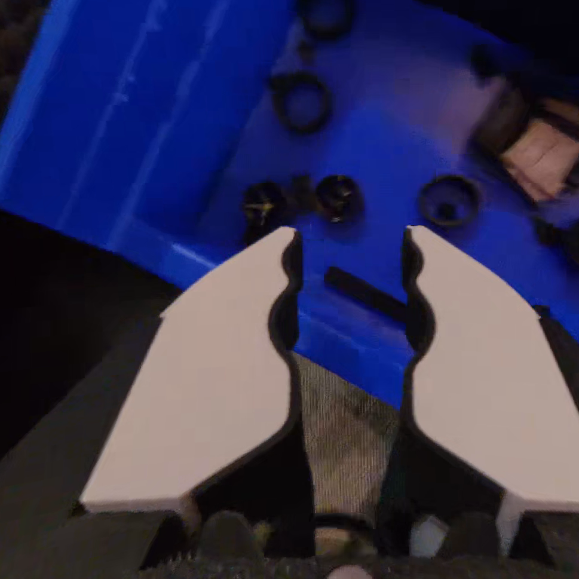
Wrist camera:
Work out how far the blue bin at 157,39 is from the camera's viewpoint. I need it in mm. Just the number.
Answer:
151
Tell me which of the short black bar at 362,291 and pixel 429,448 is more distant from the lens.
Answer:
short black bar at 362,291
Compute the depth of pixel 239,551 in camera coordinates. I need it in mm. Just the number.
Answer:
60
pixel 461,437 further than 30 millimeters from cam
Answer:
Yes.
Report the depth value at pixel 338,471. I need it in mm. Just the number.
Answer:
967
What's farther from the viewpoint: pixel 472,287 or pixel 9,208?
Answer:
pixel 9,208
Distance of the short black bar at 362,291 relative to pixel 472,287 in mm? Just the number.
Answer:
112
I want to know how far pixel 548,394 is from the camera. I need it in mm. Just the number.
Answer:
73
